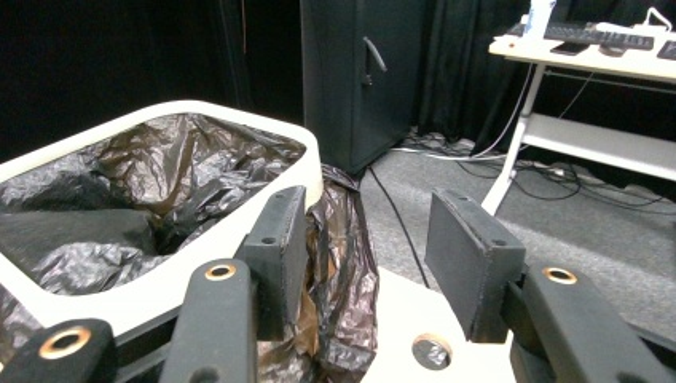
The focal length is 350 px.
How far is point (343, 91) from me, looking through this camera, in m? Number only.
1.504
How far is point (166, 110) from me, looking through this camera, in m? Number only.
0.291
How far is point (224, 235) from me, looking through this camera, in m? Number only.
0.159
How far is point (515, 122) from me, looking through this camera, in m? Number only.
1.745
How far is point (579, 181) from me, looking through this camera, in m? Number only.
1.766
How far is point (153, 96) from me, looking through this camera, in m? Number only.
1.370
